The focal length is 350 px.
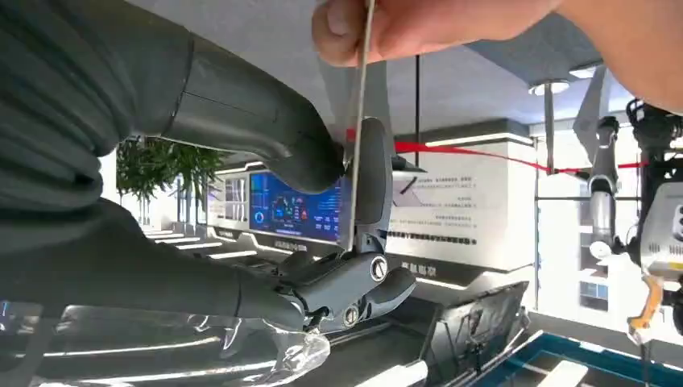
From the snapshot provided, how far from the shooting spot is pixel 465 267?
5464 millimetres

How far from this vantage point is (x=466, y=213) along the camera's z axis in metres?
5.445

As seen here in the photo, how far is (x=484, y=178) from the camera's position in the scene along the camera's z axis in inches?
207.55

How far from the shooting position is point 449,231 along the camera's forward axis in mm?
5641

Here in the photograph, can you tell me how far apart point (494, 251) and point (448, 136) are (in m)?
1.932

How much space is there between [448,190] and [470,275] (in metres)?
1.373

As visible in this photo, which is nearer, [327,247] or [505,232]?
[505,232]

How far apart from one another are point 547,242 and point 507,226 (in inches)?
45.14

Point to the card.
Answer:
[357, 121]

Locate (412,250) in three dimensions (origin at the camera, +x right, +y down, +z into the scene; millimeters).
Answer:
(1239, 955, 6131)

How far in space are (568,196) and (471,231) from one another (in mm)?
1639

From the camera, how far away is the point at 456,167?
557.4 centimetres

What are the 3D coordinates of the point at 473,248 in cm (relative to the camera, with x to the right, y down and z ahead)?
(202.8, 81.7, 538.7)

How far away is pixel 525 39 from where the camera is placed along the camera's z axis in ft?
8.320

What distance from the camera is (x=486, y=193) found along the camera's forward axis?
17.211 ft

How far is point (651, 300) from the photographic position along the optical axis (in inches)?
55.14

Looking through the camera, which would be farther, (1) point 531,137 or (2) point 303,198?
(2) point 303,198

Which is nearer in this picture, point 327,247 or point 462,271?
point 462,271
